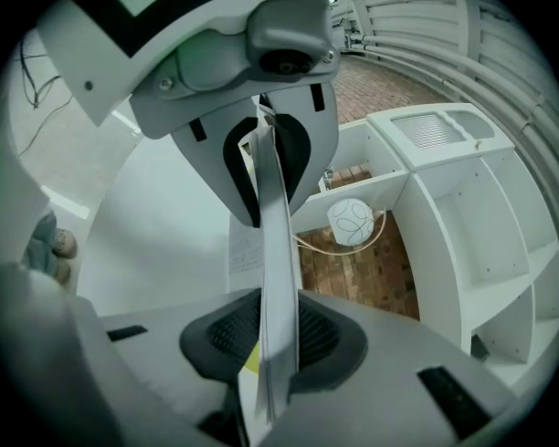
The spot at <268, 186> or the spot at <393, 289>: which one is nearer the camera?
spot at <268, 186>
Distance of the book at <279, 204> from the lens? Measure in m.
0.111
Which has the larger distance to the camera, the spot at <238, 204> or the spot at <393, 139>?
spot at <393, 139>
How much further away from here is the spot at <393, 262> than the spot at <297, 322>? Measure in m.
0.363
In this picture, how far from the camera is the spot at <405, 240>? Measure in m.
0.396
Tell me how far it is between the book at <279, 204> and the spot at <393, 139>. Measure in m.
0.455
